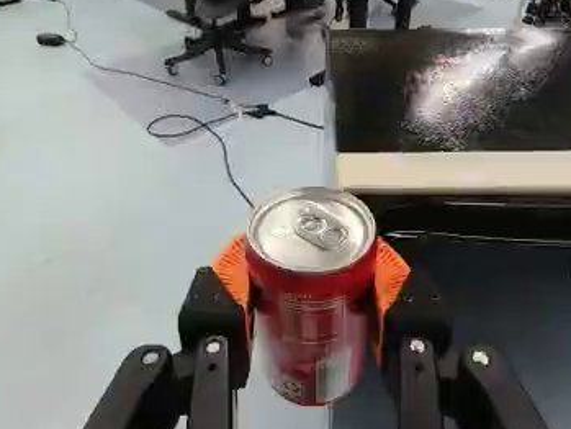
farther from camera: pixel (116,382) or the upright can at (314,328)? the upright can at (314,328)
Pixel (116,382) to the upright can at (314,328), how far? 0.083 m
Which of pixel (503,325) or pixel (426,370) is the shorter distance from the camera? pixel (426,370)
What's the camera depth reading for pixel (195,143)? 1.795 m
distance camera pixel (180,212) 1.459 m
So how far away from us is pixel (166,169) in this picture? 1.656 m
